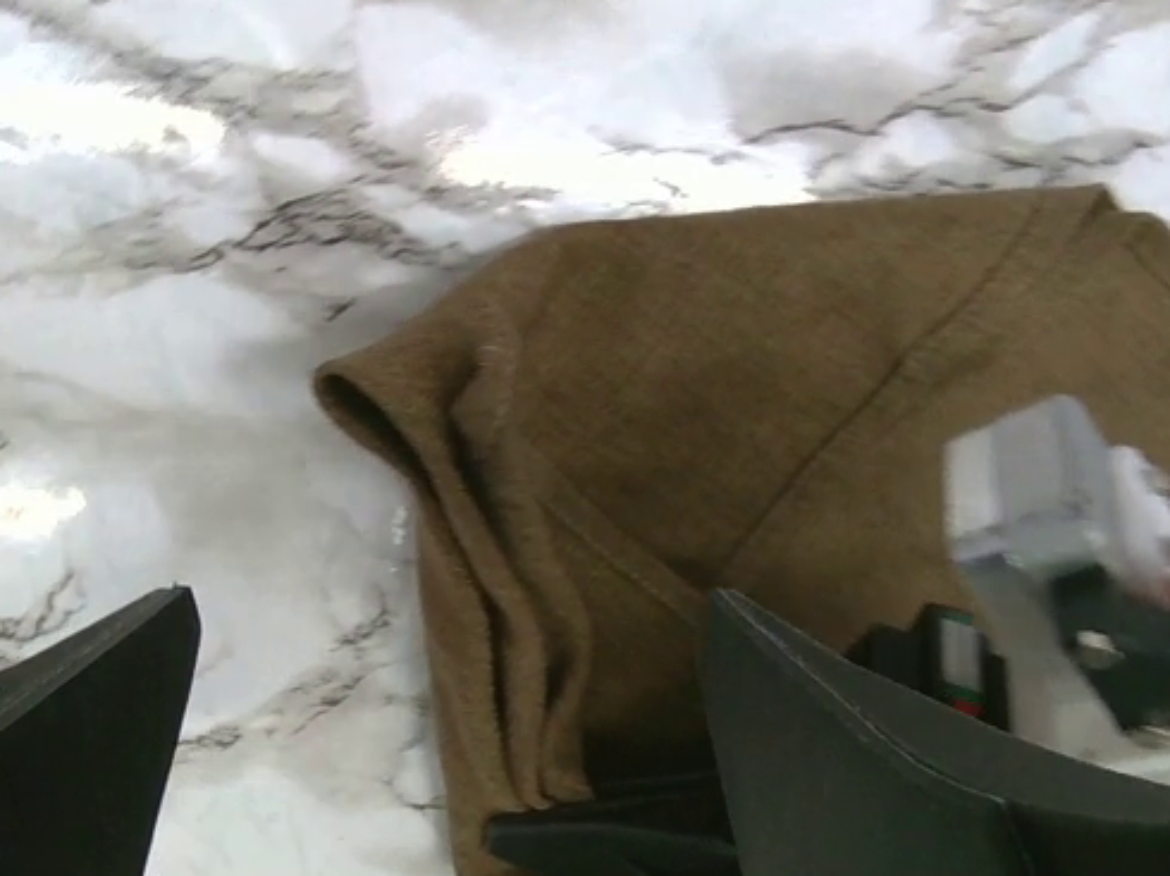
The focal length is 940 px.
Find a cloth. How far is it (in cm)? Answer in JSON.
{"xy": [664, 409], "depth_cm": 24.5}
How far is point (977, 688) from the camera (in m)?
0.20
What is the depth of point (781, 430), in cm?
25.3
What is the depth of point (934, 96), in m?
0.24
